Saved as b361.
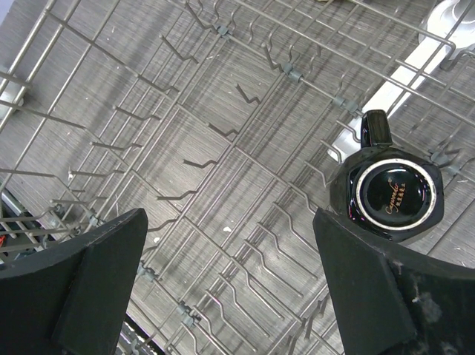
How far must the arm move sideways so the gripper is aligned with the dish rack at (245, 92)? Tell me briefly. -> From here, 18 mm to the right.
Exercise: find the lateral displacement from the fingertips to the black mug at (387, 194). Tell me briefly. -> Close to 103 mm to the right.
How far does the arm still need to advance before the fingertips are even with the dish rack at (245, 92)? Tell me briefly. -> 260 mm more.
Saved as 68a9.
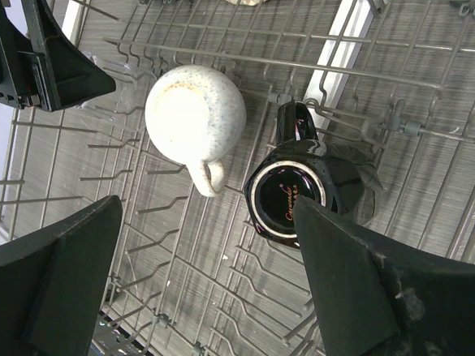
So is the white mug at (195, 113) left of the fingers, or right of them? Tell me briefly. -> The white mug at (195, 113)? left.
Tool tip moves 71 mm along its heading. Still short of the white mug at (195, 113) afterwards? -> yes
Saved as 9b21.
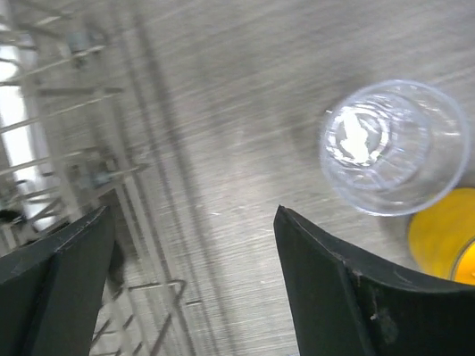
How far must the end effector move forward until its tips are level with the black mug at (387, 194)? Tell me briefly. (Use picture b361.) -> Roughly 33 mm.
